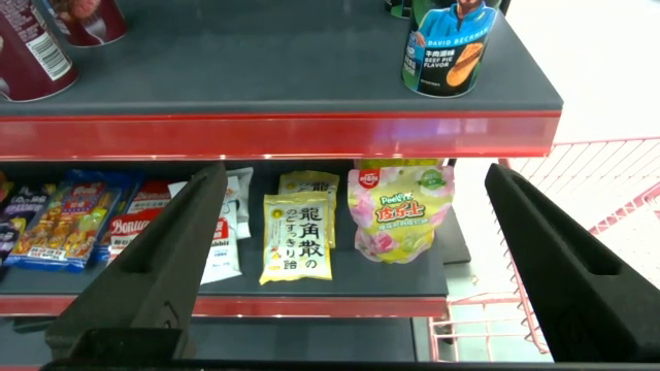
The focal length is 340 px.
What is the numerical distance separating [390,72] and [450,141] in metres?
0.087

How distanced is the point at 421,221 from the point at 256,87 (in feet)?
1.351

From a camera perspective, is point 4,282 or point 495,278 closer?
point 4,282

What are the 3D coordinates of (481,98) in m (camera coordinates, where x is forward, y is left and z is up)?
(0.295, -0.134, 0.076)

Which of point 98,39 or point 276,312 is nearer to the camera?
point 98,39

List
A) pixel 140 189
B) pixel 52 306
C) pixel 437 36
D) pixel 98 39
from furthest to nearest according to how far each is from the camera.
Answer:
pixel 140 189
pixel 52 306
pixel 98 39
pixel 437 36

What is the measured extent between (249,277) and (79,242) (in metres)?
0.356

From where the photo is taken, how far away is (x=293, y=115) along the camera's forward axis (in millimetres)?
290

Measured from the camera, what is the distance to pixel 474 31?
0.255 metres

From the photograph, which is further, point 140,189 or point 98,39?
point 140,189

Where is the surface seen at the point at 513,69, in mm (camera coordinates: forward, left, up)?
(320, -177, 111)

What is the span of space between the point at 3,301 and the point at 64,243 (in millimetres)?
134

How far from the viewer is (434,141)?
0.305m

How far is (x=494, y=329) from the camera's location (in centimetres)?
106.9

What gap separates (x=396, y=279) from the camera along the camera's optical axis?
2.329ft

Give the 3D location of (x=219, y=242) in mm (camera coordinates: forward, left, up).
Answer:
(682, 224, -119)

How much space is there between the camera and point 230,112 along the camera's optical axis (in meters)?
0.289

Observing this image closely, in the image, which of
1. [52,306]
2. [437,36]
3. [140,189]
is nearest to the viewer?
[437,36]

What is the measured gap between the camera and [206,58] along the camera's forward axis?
13.80 inches

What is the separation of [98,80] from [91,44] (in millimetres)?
74

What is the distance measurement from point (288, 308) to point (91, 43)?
1.765 feet

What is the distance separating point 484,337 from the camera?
41.74 inches

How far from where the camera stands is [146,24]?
401mm
